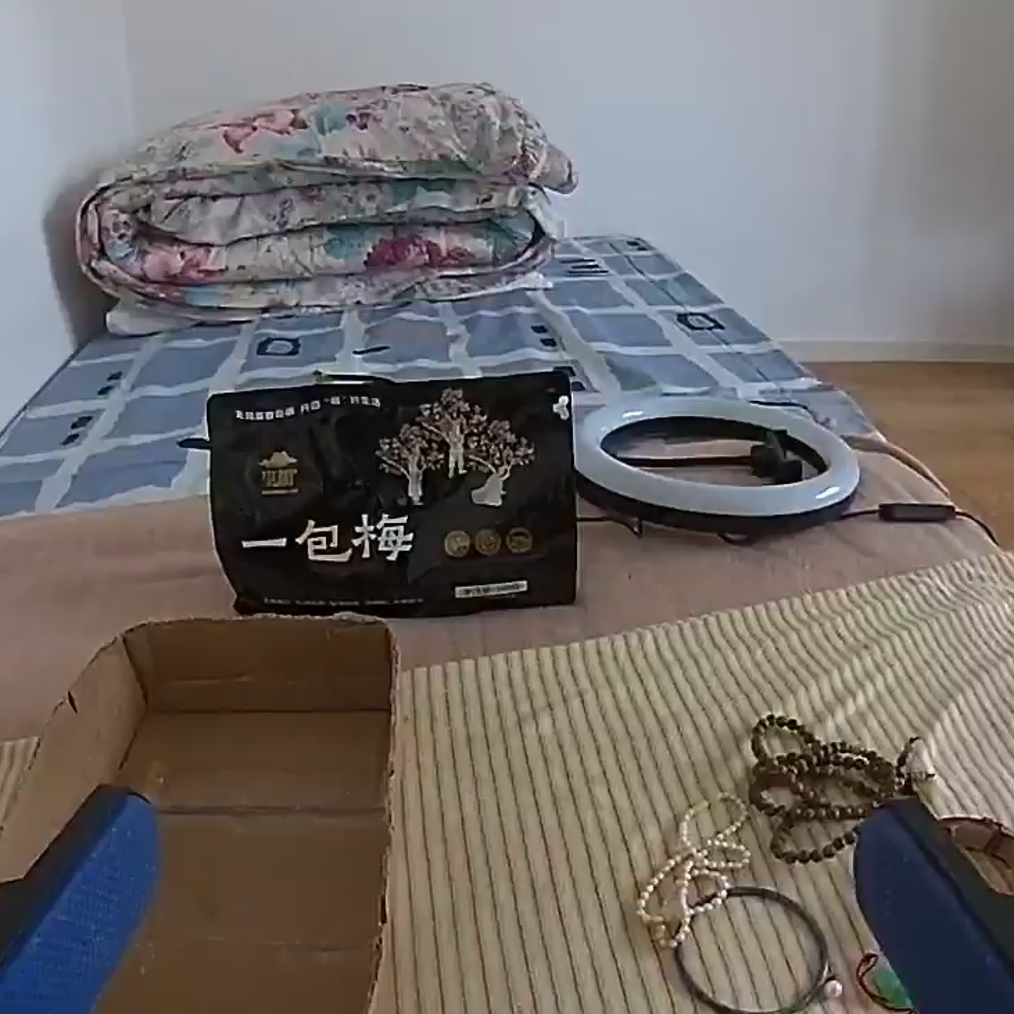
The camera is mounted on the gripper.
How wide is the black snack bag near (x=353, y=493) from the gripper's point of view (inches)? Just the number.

6

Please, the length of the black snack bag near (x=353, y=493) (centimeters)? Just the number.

23

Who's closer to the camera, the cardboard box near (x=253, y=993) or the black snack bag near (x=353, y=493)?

cardboard box

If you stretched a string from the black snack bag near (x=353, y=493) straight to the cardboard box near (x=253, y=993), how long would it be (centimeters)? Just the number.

32

